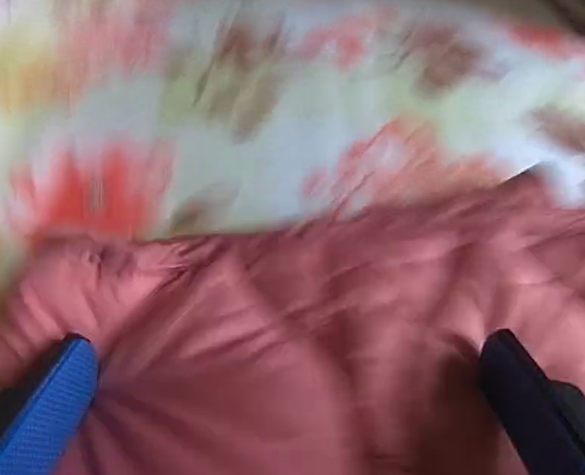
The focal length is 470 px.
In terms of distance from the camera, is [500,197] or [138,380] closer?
[138,380]

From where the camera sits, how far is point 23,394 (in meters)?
0.08

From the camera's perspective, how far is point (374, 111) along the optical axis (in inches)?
8.99

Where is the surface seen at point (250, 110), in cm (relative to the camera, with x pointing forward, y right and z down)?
(22.1, -2.1, -6.1)

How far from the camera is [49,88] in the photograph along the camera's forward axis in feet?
0.69

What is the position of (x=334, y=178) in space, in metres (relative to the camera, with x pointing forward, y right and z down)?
(0.203, 0.018, -0.026)

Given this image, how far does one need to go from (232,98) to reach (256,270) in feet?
0.39

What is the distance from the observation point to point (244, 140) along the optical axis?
8.28 inches

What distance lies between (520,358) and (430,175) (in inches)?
5.21

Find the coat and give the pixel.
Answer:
[366, 391]

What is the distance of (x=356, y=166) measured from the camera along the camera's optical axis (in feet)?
0.68

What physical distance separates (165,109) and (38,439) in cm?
17.3

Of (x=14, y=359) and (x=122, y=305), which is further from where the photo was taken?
(x=122, y=305)

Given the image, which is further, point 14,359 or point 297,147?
point 297,147

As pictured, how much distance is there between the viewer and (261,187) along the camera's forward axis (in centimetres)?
19.7

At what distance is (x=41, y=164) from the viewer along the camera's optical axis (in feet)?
0.62

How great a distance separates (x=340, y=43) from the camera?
0.844ft

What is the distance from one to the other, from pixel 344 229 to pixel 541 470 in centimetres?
9.7
